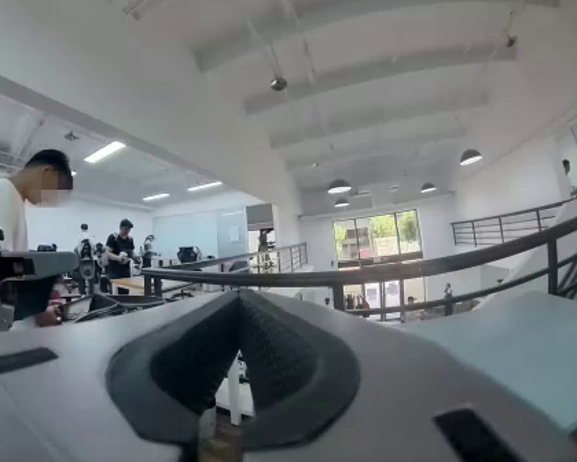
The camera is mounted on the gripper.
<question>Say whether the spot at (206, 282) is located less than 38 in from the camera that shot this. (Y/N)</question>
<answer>N</answer>
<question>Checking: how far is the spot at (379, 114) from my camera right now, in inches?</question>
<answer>168 in</answer>
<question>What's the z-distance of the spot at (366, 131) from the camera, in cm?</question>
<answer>470 cm</answer>
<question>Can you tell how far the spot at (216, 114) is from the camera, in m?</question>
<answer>2.59 m</answer>
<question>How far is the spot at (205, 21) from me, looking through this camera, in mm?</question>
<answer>1509 mm</answer>
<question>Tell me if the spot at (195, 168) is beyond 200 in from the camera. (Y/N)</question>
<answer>N</answer>
